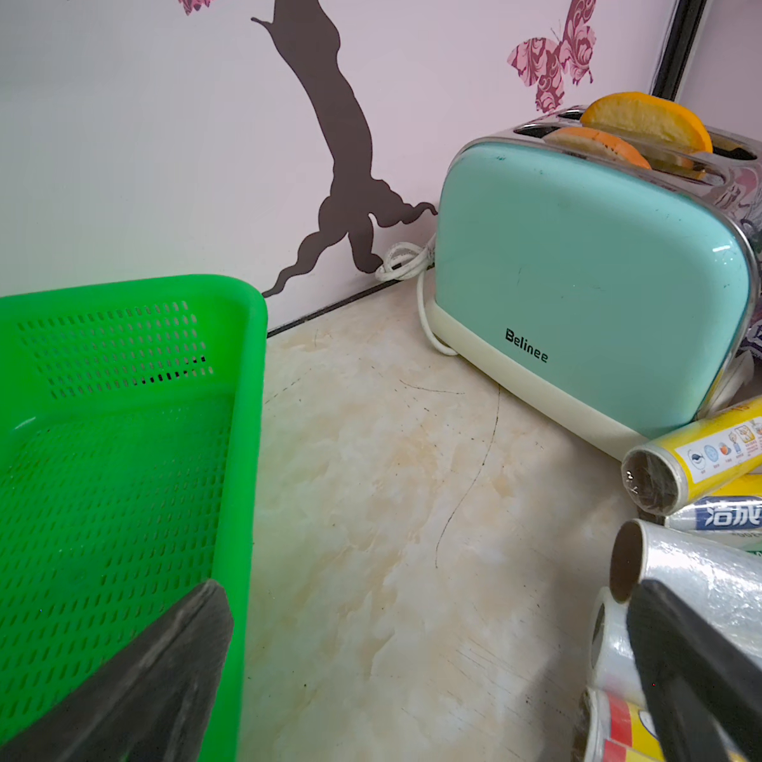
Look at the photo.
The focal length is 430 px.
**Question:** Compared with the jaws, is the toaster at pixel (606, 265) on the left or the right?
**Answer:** Right

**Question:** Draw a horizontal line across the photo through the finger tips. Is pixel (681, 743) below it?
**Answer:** Yes

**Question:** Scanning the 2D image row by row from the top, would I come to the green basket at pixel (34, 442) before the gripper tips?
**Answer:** Yes

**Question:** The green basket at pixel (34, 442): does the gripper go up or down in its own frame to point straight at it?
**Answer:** Down

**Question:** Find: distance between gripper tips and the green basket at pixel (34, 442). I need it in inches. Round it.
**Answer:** About 16 in

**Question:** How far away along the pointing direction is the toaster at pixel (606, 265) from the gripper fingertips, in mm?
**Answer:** About 212 mm

